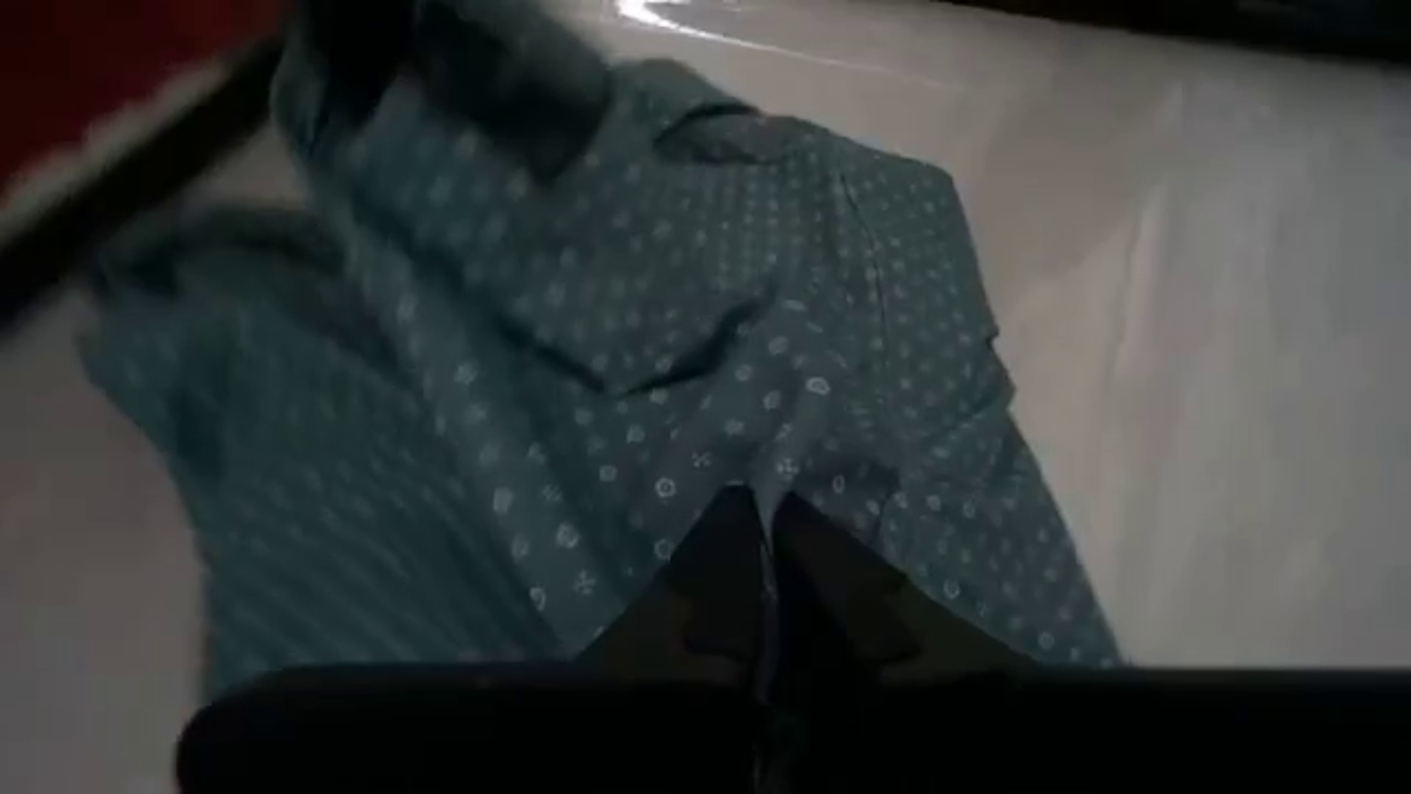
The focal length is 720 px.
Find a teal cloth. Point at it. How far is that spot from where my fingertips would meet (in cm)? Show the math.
Where the fingertips would meet: at (777, 528), depth ≈ 11.0 cm
Teal cloth: at (702, 327), depth ≈ 18.8 cm
Forward = object depth − fingertip depth = 18.8 − 11.0 = 7.8 cm
Right of the fingertips ≈ -1.3 cm
Down from the fingertips ≈ -3.9 cm
Distance = √(forward² + right² + down²) = √(7.8² + (-1.3)² + (-3.9)²) = 8.8 cm
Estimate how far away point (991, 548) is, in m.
0.183
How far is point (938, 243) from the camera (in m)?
0.237
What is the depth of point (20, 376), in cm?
25.8
